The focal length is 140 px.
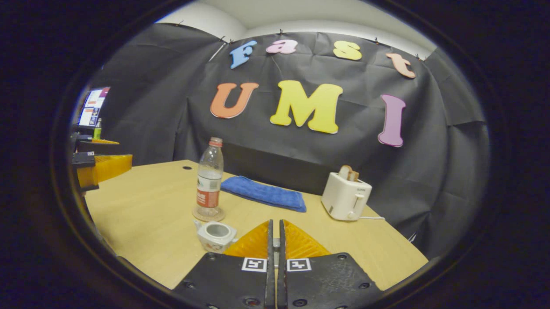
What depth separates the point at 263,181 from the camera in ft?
2.521

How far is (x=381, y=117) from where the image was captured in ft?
1.793

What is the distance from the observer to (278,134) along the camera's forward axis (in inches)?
29.03

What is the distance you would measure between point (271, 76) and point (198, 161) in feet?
2.749

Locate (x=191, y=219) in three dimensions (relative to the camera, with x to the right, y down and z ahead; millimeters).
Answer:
(-216, 186, 278)

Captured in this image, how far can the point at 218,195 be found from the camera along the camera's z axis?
12.64 inches

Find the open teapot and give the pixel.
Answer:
(215, 235)

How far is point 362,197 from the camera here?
1.287 ft

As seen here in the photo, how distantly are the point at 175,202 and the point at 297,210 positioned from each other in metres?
0.421

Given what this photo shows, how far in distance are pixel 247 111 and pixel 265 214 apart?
2.152ft

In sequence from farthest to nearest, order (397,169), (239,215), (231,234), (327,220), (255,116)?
(255,116) > (397,169) > (327,220) > (239,215) > (231,234)

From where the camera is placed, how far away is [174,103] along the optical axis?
804 millimetres

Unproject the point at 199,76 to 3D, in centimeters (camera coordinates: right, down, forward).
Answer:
(-64.7, -76.9, 90.6)

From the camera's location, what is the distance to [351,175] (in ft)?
1.636

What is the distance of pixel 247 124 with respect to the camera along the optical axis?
0.794 m

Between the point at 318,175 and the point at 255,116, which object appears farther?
the point at 255,116

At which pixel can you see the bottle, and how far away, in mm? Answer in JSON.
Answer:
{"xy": [209, 182], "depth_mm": 297}

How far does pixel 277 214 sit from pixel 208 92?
1.039 m

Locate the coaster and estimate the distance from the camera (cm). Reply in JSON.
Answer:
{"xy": [221, 216], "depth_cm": 33.3}

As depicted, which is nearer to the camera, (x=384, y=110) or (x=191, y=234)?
(x=191, y=234)
